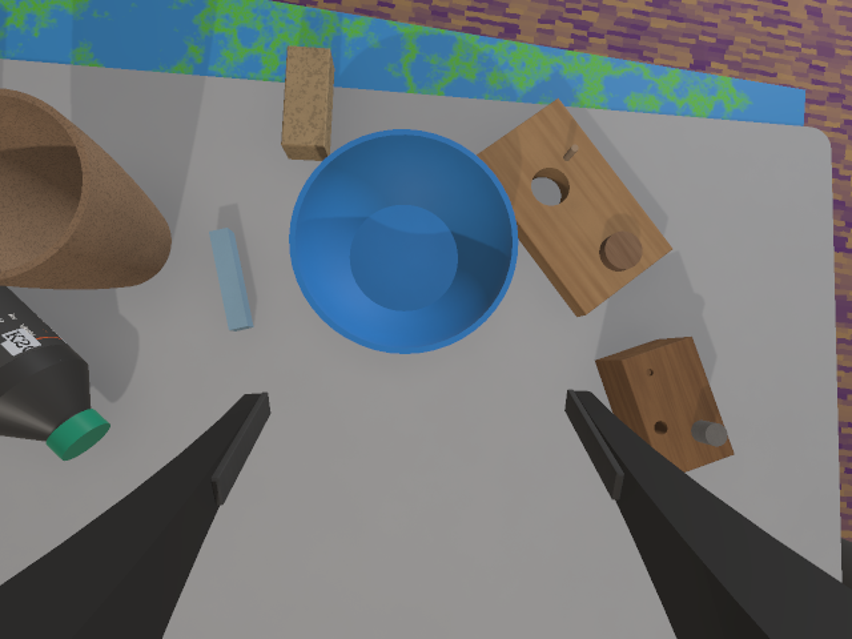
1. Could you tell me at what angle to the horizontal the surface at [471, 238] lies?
Around 47 deg
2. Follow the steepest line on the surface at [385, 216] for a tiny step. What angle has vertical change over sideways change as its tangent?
Around 1 deg
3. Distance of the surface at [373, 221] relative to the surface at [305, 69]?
Around 4.4 inches
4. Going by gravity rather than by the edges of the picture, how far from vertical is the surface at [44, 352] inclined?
Around 26 deg
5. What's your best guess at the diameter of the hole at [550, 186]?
Around 1.1 inches
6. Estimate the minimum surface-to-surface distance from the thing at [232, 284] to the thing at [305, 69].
Around 2.6 inches
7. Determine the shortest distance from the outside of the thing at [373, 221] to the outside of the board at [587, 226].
Around 0.8 inches
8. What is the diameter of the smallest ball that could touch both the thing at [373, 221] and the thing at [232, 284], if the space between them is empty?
Around 2.2 inches
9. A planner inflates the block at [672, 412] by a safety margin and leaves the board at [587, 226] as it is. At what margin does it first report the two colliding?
Around 1.3 inches
